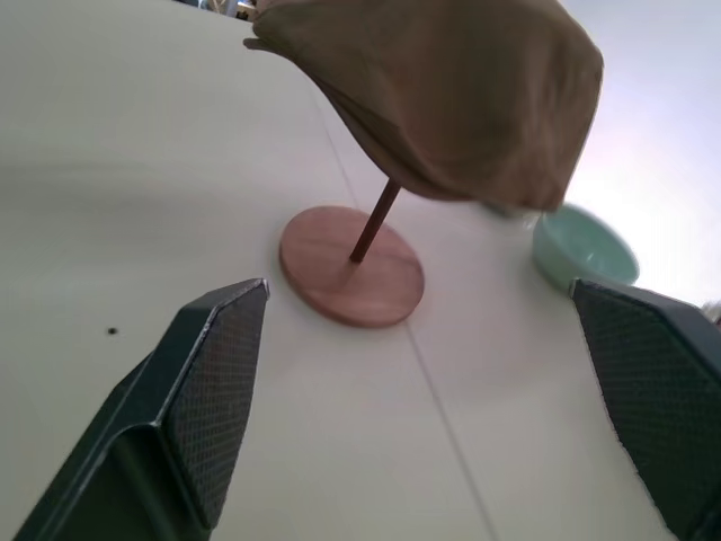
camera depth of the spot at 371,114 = 9.3in
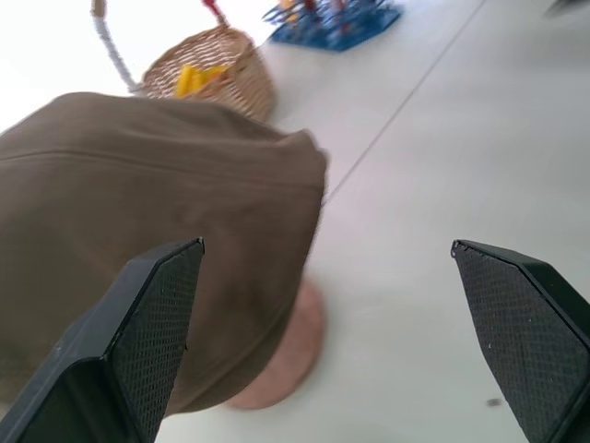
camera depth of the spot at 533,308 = 2.8in
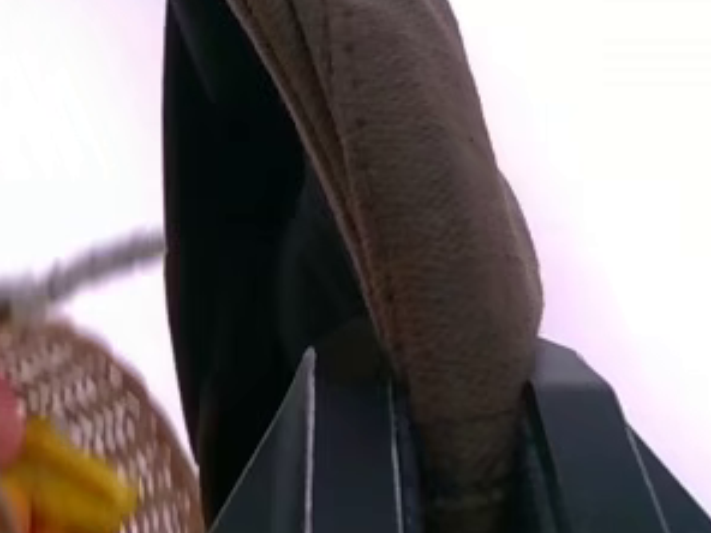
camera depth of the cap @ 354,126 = 3.1in
